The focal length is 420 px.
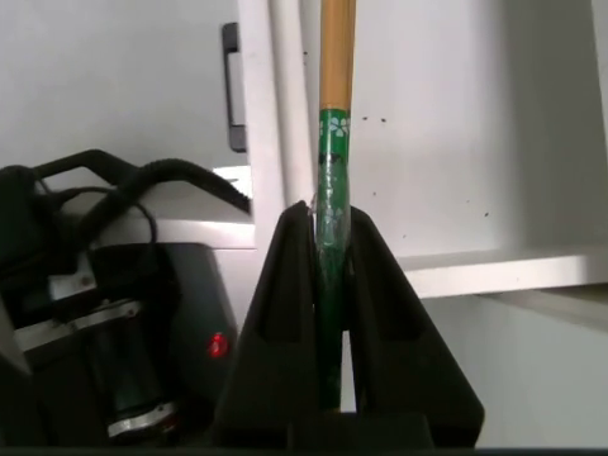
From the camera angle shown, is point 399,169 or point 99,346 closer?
point 399,169

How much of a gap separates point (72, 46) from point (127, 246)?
19.64 inches

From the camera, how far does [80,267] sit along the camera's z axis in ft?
1.801

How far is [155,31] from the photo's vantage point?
76.0cm

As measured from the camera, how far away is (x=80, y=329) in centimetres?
53.0

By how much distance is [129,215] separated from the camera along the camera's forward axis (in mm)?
514

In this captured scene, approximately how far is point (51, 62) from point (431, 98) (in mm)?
744

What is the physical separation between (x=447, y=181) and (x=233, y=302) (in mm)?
293

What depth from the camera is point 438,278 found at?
245 millimetres

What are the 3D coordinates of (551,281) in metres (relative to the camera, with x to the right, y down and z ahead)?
(0.146, 0.032, 0.243)

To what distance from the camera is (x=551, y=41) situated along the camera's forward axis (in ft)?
1.241

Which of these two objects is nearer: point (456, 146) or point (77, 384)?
point (456, 146)

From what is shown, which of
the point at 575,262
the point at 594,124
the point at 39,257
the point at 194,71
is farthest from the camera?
the point at 194,71

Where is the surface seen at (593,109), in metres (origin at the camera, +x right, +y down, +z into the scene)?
(0.264, -0.108, 0.376)

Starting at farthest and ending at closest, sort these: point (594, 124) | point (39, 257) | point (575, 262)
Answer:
1. point (39, 257)
2. point (594, 124)
3. point (575, 262)

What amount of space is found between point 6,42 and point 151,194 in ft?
1.813

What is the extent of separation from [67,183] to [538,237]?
1.852 feet

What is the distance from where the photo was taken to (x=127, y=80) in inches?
29.83

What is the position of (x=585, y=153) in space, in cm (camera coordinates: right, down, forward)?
(25.6, -6.8, 37.5)

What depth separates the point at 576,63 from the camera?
377 millimetres

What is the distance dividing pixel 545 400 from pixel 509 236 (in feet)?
0.478

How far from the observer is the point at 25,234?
46.0cm
